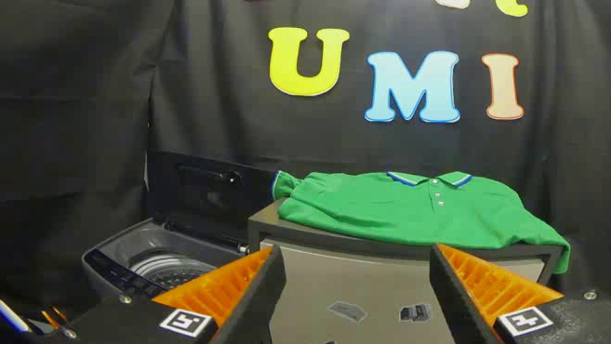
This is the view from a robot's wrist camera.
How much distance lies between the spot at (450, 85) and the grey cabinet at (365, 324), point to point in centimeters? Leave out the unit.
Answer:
98.5
